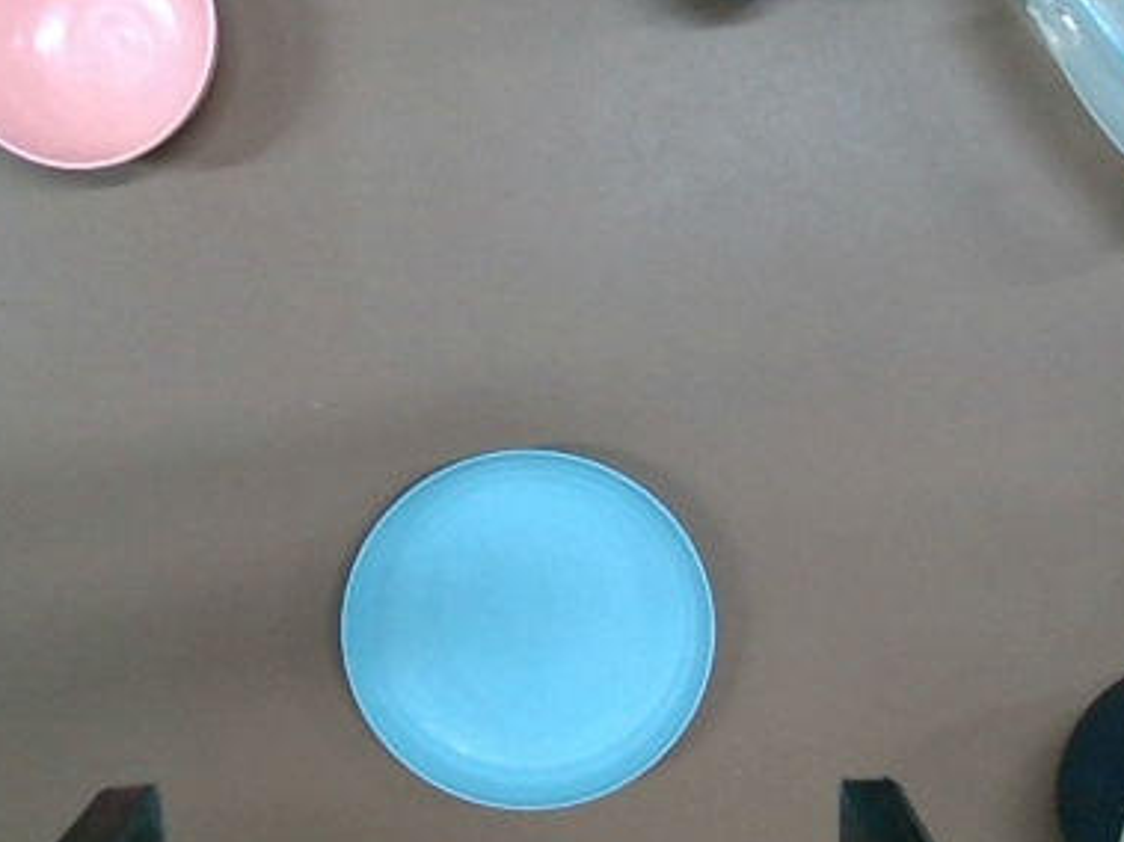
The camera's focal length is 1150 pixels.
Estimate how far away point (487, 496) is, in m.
0.624
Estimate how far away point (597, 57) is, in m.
0.599
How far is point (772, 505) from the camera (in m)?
0.629
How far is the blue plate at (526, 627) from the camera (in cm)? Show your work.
Actual span ≈ 20.5 cm
Edge pixels: (339, 631), (716, 631)
Apparent span = 716 − 339 = 377 px
Depth = focal length × actual span / apparent span = 1150 × 20.5 / 377 = 62.5 cm
